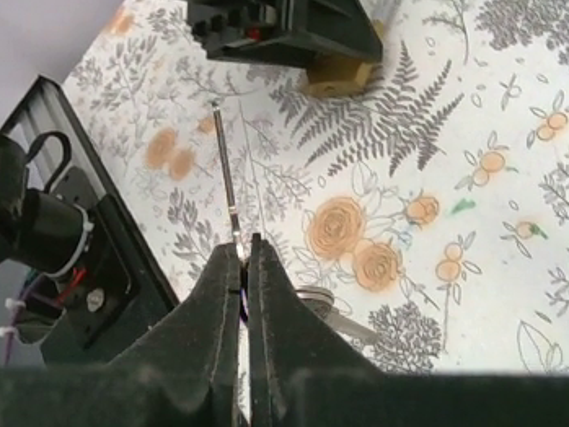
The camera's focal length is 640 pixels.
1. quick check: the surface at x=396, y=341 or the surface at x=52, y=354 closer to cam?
The surface at x=396, y=341
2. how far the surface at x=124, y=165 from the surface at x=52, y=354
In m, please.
Roughly 0.171 metres
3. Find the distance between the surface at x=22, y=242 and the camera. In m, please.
Roughly 0.493 metres
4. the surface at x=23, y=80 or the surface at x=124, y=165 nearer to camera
The surface at x=124, y=165
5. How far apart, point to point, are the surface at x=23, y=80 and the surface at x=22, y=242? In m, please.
Roughly 0.344 metres
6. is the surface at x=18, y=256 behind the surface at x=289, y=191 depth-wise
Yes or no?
Yes
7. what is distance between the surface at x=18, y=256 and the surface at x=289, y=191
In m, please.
Roughly 0.235 metres
